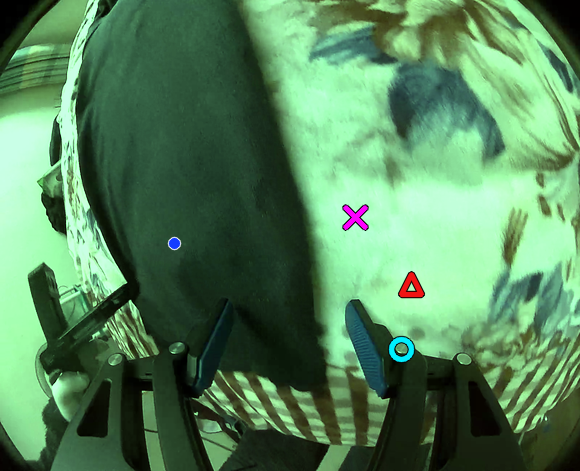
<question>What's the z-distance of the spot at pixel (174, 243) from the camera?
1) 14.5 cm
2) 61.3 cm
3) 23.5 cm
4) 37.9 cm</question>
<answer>1</answer>
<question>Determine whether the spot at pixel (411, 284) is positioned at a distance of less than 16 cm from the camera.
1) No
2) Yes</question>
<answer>2</answer>
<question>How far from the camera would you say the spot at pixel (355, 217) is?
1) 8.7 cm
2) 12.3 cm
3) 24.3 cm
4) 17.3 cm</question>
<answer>1</answer>
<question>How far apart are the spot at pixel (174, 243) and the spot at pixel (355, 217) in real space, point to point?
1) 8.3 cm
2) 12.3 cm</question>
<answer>2</answer>
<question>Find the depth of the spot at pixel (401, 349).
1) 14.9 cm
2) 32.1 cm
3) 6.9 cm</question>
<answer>3</answer>
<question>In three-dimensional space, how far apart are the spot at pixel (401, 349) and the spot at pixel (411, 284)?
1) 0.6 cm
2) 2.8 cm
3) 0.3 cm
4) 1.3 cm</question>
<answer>2</answer>
